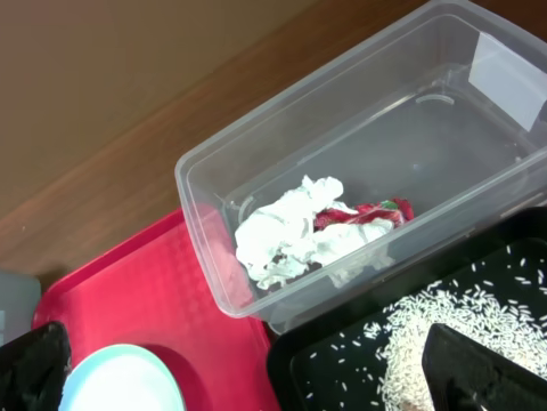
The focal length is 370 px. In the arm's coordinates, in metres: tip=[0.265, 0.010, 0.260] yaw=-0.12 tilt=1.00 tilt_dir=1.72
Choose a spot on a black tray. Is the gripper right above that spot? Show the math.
Black tray: pixel (544, 235)
Going straight down, the gripper lands at: (370, 392)
Error right in the picture ~ 0.159 m
Error up in the picture ~ 0.114 m
Picture right, in the arm's axes = (cos(yaw), sin(yaw)) = (cos(-0.12), sin(-0.12)) = (0.993, -0.120)
Picture up, in the arm's axes = (-sin(yaw), cos(yaw)) = (0.120, 0.993)
Move = error right * picture right + error up * picture up = 0.159 * (0.993, -0.120) + 0.114 * (0.120, 0.993) = (0.172, 0.094) m
New position = tip + move = (0.265, 0.010) + (0.172, 0.094) = (0.437, 0.104) m
Distance to move = sqrt(0.172**2 + 0.094**2) = 0.196 m
Lined up (within 0.02 m)? 0.196 >= 0.02, so no
